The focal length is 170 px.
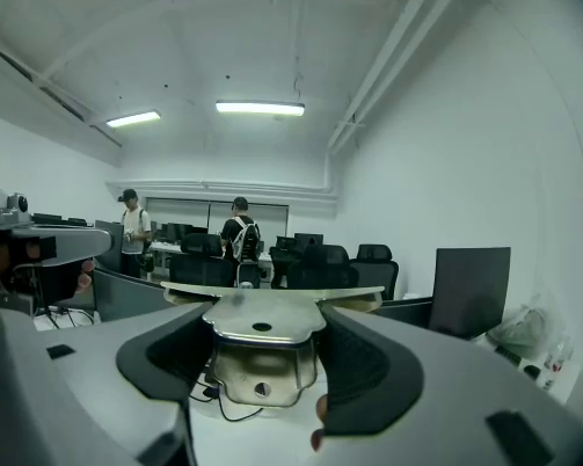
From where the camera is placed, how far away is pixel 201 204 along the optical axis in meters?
3.47

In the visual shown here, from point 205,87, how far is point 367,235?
3.31 metres

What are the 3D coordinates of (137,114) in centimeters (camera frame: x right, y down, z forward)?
(-219.3, -169.8, 161.6)

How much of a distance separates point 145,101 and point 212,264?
3318 millimetres

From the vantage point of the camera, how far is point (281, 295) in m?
0.12

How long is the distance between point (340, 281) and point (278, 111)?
6.927 ft

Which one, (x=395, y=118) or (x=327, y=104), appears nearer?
(x=395, y=118)

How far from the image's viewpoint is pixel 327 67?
67.46 inches

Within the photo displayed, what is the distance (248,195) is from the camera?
3472 mm

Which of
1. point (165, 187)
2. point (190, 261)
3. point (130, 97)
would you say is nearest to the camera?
point (190, 261)

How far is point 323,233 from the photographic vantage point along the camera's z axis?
3628mm

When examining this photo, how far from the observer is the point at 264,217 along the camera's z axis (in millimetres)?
3682

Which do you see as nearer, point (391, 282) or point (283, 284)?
point (391, 282)

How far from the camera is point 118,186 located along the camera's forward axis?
2.75 m

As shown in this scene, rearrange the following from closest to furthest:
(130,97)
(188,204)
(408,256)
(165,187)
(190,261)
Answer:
(190,261) < (408,256) < (130,97) < (165,187) < (188,204)

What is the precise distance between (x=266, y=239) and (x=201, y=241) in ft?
8.02

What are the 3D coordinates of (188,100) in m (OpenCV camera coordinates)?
(-1.706, -2.239, 2.164)

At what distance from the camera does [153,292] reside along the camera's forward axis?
493 millimetres

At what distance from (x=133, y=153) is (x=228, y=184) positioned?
2630 mm

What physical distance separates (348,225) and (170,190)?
12.190 ft

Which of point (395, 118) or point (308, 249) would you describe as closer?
point (308, 249)

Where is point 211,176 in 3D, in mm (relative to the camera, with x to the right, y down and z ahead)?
(-1545, -1088, 3059)

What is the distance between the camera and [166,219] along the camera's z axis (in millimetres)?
3375
